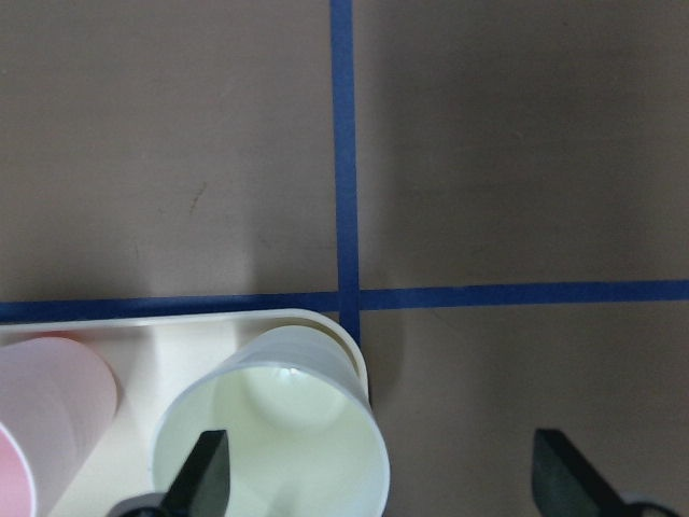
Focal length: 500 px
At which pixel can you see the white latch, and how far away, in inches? No white latch visible
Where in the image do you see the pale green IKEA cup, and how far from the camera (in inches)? (270, 432), 10 inches
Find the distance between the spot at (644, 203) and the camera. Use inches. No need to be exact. Around 9 inches
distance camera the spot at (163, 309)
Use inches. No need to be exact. Around 9 inches
